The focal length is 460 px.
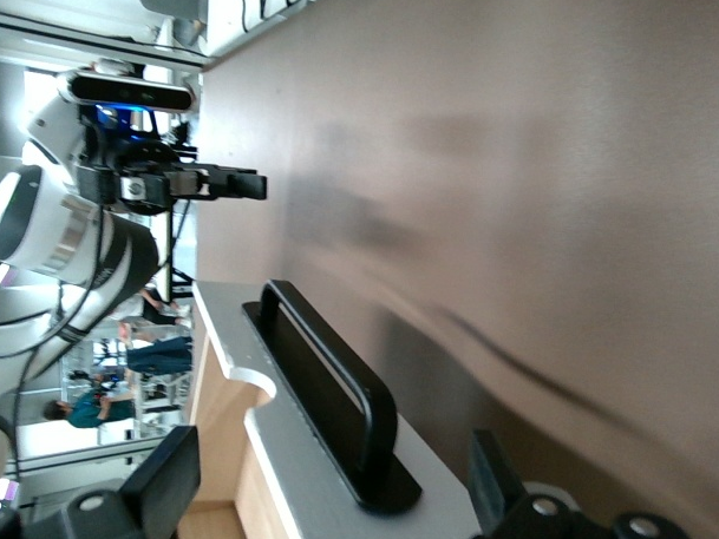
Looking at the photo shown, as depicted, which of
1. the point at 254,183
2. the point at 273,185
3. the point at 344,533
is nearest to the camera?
the point at 344,533

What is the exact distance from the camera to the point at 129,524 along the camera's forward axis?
0.10 m

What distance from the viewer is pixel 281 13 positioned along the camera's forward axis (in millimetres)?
677

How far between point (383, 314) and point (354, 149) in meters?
0.18

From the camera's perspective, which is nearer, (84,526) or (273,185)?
(84,526)

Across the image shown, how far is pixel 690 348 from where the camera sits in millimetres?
195

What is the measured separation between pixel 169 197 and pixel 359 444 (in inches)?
12.09

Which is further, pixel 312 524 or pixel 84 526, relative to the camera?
pixel 312 524

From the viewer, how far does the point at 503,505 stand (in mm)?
111

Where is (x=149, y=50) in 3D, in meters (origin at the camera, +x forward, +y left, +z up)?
(1.161, 0.533, 0.557)

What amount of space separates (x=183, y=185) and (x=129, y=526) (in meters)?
0.37

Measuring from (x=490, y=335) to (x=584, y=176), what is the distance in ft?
0.39

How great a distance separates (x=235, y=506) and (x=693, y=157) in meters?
0.49

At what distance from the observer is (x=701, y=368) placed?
0.628ft

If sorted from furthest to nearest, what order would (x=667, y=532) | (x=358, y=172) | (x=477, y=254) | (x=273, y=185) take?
1. (x=273, y=185)
2. (x=358, y=172)
3. (x=477, y=254)
4. (x=667, y=532)

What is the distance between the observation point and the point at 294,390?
223mm

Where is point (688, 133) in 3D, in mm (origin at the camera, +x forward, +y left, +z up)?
(195, -144, 59)

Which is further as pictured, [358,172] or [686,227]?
[358,172]

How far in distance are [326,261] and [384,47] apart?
24.1 centimetres

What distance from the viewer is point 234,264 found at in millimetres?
962

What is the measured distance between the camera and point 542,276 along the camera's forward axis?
0.27 metres

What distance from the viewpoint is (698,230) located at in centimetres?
19.2

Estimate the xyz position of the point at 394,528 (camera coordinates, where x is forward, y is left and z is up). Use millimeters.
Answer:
(159, -12, -92)
